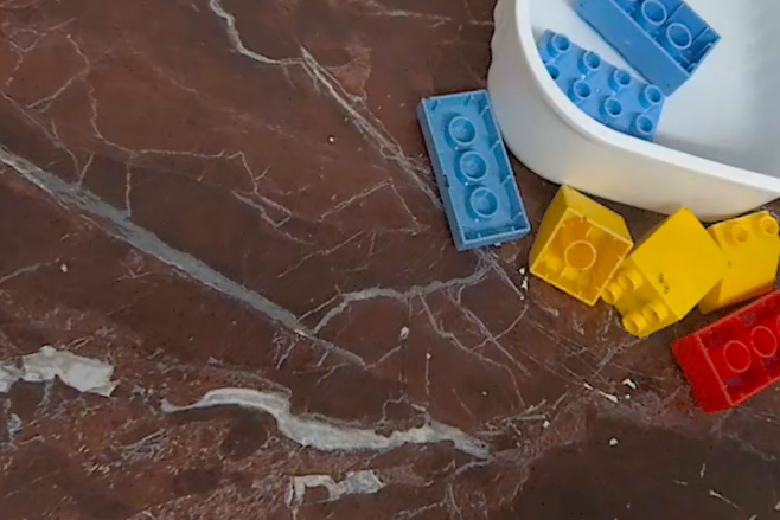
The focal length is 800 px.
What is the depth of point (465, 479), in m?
0.31
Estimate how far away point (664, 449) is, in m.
0.34
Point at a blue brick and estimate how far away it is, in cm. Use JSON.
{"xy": [639, 15], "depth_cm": 37.9}
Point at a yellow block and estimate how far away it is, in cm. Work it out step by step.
Location: (671, 273)
Opposite edges: (622, 314), (710, 237)
Span in the image = √((710 − 622)² + (314 − 237)²) = 117 px
Physical span ≈ 4.8 cm
Distance from the camera = focal length × physical span / span in the image = 800 × 4.8 / 117 = 32.8 cm
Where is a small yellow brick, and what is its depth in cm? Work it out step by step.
Location: (585, 243)
Opposite edges: (556, 285), (602, 205)
Span in the image = √((602 − 556)² + (285 − 205)²) = 92 px
Physical span ≈ 3.7 cm
Distance from the camera = focal length × physical span / span in the image = 800 × 3.7 / 92 = 32.2 cm
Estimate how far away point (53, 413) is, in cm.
28.0
